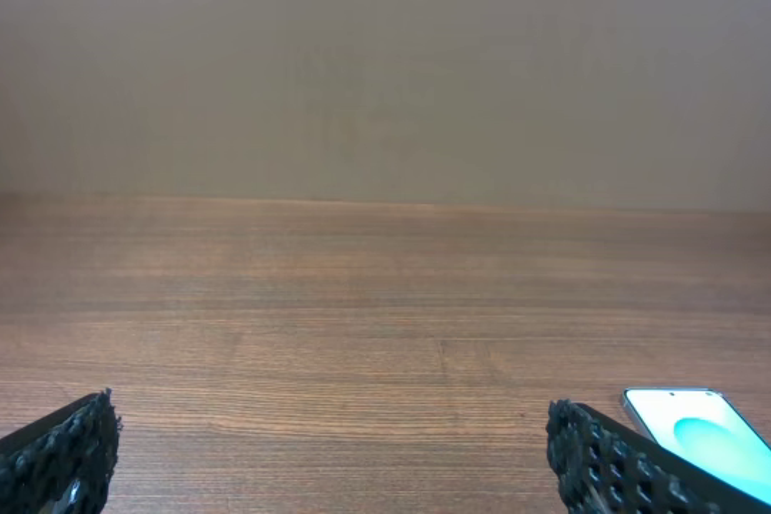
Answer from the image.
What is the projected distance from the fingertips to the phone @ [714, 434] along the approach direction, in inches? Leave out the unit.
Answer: 5.8
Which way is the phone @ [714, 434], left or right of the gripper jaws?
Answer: right
